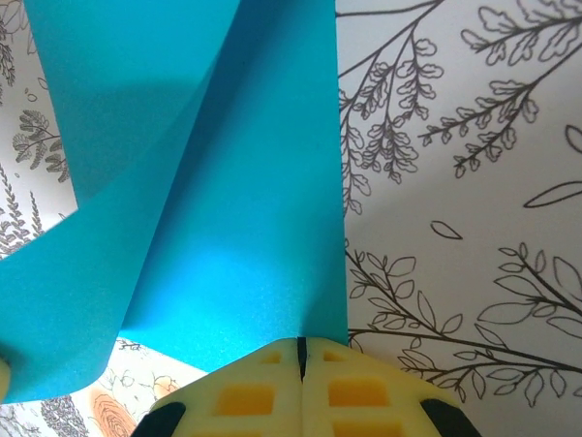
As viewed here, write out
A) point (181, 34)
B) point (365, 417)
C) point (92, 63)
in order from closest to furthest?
point (365, 417) → point (181, 34) → point (92, 63)

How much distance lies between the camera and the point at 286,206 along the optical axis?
0.275ft

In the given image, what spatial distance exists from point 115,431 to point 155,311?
0.315 feet

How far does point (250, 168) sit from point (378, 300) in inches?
1.58

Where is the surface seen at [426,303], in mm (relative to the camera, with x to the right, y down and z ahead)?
(27, 17, 74)

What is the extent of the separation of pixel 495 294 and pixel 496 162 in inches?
0.93

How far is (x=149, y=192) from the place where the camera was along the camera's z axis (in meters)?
0.10

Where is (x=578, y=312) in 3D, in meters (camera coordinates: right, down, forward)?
(0.047, 0.015, 0.060)

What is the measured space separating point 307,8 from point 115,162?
0.07m

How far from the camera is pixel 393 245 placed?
2.91 inches

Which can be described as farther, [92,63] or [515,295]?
[92,63]

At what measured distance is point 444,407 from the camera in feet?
0.20

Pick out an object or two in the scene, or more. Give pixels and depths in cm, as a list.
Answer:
- sheet [227,300]: 10.3 cm

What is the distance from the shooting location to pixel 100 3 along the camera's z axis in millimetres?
96

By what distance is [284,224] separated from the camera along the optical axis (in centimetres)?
8.6

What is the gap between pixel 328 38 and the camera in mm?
68

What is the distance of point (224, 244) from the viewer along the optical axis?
3.79 inches

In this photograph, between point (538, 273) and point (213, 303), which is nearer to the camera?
point (538, 273)
